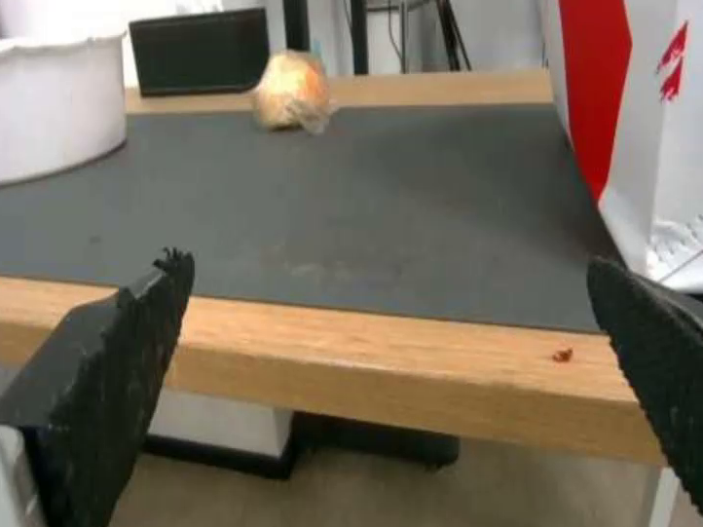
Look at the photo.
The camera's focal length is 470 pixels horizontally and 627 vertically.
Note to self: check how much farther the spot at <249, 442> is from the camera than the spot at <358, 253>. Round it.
97 centimeters.
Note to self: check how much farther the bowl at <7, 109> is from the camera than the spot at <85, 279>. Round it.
13 centimeters.
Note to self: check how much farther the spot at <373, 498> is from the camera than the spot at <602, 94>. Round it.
94 centimeters.
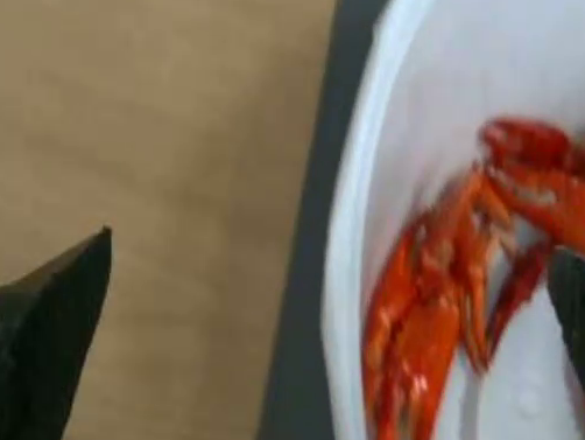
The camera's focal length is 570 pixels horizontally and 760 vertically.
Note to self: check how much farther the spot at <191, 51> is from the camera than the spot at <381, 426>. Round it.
6 centimeters.
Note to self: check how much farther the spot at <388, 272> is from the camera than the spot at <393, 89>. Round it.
6 centimeters.
